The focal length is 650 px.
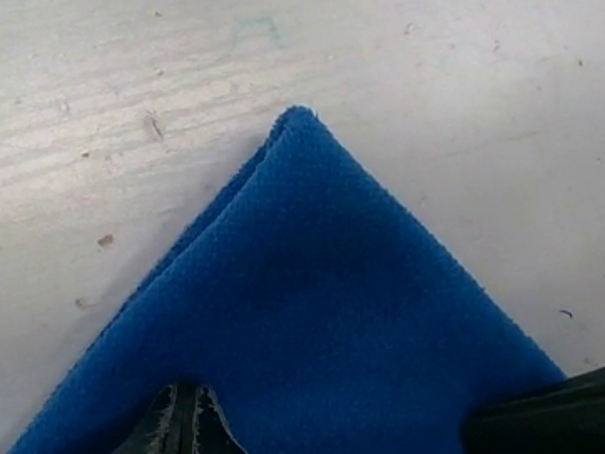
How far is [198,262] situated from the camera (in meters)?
0.142

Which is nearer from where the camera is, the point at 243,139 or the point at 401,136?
the point at 243,139

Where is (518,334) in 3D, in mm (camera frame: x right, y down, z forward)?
(58, 29, 181)

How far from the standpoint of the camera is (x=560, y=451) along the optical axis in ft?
0.473

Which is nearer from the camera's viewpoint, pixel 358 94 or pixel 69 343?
pixel 69 343

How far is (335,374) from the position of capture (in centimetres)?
16.0

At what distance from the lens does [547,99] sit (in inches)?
8.20

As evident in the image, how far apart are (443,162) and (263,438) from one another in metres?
0.092

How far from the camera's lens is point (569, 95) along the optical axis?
0.212 m

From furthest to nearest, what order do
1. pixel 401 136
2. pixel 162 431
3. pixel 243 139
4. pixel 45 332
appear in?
pixel 401 136
pixel 243 139
pixel 45 332
pixel 162 431

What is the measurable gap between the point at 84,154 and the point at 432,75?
99 millimetres

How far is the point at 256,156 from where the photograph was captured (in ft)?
0.523

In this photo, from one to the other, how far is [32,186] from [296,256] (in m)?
0.062

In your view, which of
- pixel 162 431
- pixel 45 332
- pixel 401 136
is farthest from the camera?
pixel 401 136

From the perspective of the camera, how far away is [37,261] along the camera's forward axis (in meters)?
0.140

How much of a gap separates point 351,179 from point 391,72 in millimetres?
41

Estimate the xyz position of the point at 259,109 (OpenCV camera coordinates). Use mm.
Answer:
(-11, -29, 166)

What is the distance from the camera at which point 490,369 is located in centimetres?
17.6

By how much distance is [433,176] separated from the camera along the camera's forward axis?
18.8cm

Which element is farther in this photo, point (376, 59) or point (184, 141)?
point (376, 59)

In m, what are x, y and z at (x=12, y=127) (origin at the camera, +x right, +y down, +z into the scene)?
(-0.064, -0.022, 0.140)

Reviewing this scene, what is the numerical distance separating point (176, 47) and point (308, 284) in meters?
0.065

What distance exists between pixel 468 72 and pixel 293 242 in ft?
0.263
